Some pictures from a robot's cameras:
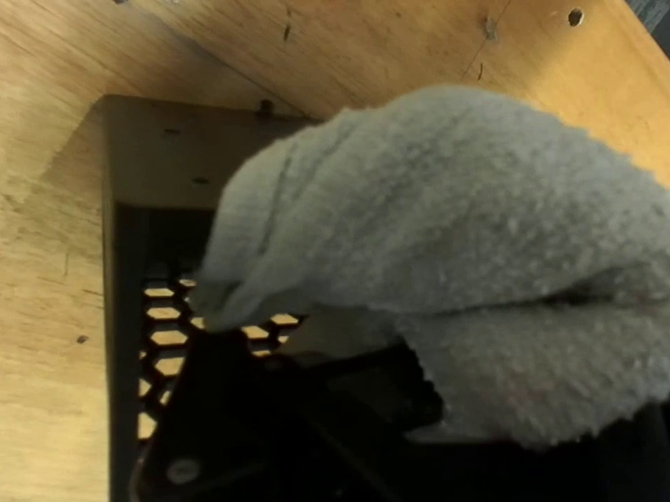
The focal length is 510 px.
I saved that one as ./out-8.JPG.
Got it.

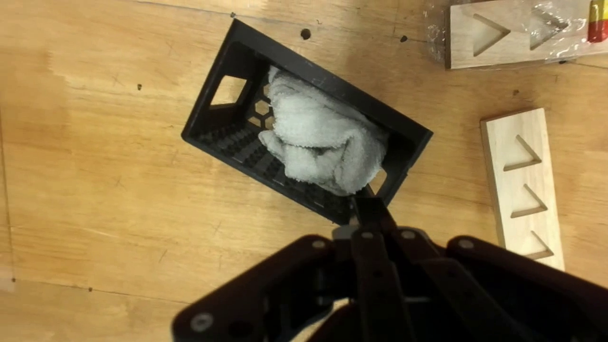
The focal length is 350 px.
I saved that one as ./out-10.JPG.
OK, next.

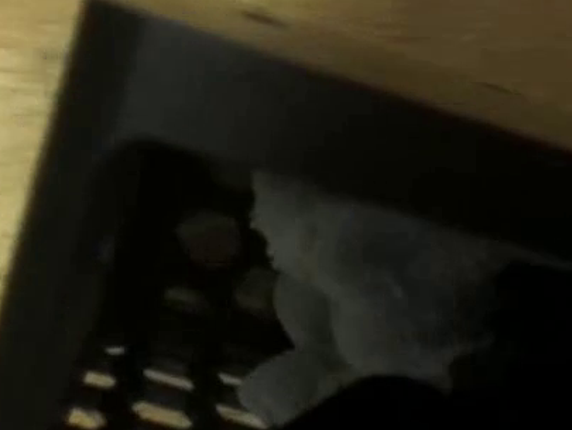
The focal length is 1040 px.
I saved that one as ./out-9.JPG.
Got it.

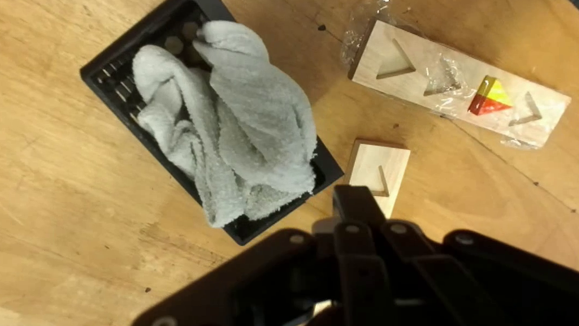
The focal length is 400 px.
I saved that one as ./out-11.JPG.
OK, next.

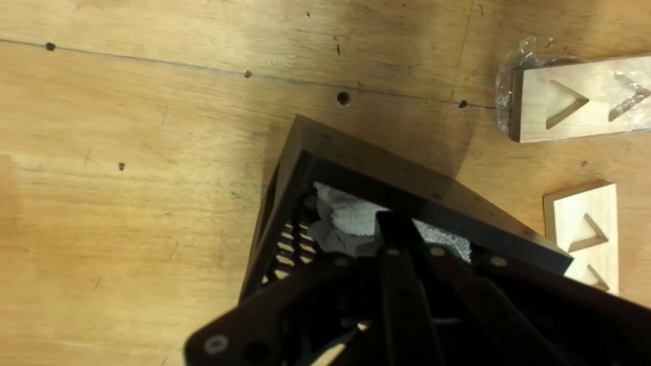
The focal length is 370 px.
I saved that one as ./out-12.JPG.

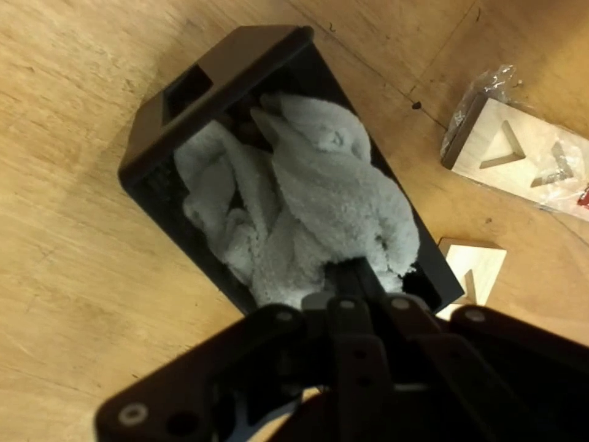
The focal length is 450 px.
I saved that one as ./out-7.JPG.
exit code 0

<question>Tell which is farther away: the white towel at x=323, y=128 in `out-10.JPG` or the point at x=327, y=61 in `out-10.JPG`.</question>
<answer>That's the point at x=327, y=61 in `out-10.JPG`.</answer>
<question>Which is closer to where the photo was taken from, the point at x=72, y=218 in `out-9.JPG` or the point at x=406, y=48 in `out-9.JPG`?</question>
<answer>It looks like the point at x=72, y=218 in `out-9.JPG` is nearer.</answer>
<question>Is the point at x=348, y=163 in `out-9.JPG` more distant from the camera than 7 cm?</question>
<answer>Yes.</answer>
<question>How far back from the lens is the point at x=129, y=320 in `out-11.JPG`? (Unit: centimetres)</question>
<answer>41.6 cm.</answer>
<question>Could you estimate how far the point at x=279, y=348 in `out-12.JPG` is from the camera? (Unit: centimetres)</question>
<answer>I'd estimate 8.8 cm.</answer>
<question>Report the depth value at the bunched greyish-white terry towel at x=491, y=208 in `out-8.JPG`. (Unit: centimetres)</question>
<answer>The camera is 8.2 cm from the bunched greyish-white terry towel at x=491, y=208 in `out-8.JPG`.</answer>
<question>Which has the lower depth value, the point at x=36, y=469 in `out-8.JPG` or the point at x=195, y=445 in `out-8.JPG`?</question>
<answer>the point at x=195, y=445 in `out-8.JPG`</answer>
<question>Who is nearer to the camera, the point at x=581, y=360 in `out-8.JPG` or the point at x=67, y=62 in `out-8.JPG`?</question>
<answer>The point at x=581, y=360 in `out-8.JPG`, by the look of it.</answer>
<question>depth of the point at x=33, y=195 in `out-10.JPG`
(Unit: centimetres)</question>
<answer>The depth is 36.8 cm.</answer>
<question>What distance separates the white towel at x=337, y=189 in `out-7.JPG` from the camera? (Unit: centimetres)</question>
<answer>Depth: 15.9 cm.</answer>
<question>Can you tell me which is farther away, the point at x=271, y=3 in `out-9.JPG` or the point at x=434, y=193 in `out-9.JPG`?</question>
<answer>The point at x=271, y=3 in `out-9.JPG` sits farther back.</answer>
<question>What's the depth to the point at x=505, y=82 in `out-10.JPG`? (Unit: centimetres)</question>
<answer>That's 32.8 cm.</answer>
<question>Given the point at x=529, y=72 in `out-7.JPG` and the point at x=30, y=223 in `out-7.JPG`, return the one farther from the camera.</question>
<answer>The point at x=529, y=72 in `out-7.JPG` is further.</answer>
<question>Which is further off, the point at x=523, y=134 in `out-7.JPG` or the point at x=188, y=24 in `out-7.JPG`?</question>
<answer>Looks like the point at x=523, y=134 in `out-7.JPG`.</answer>
